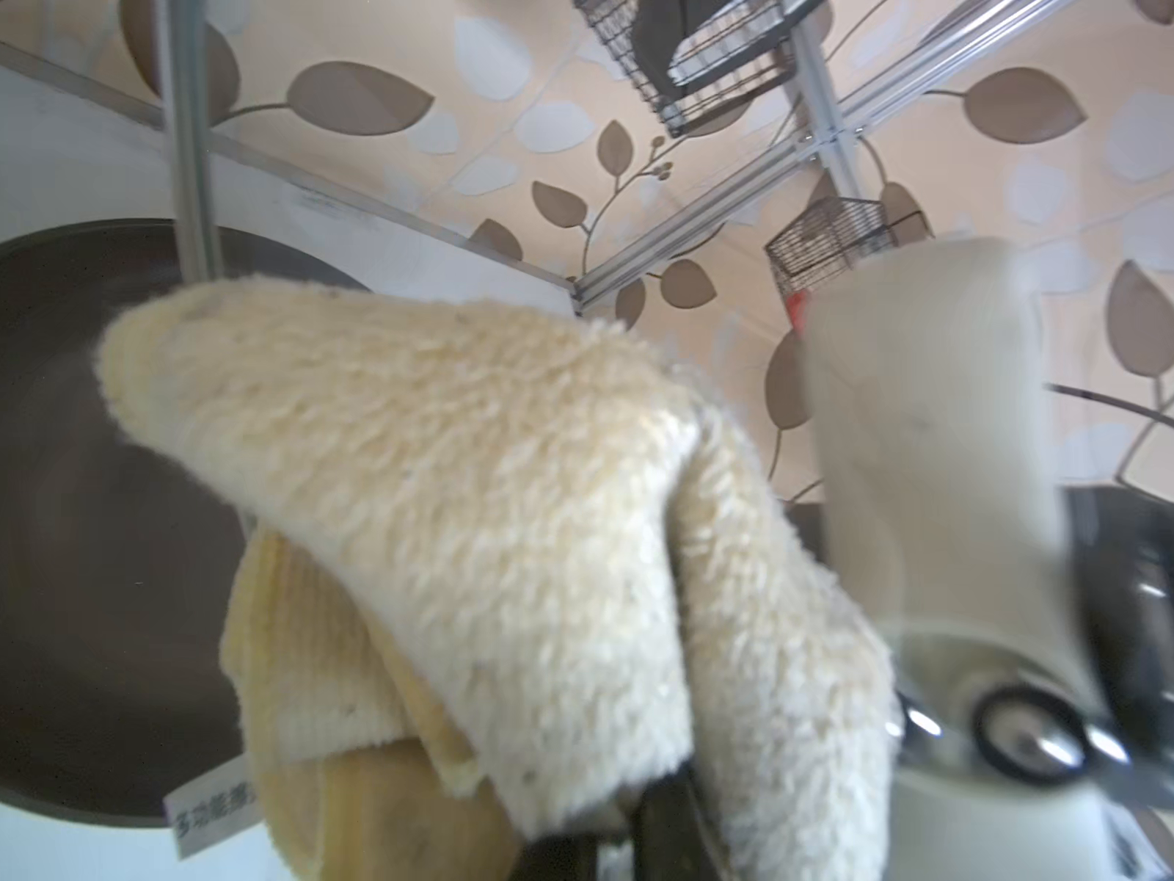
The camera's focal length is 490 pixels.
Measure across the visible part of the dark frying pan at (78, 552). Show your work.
True size: about 25.1 cm
Opposite edges: (78, 225), (78, 819)
Size in the image = 819 - 225 = 594 px
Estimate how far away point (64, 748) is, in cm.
21.5
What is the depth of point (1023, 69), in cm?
53.9
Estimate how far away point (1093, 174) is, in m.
0.508
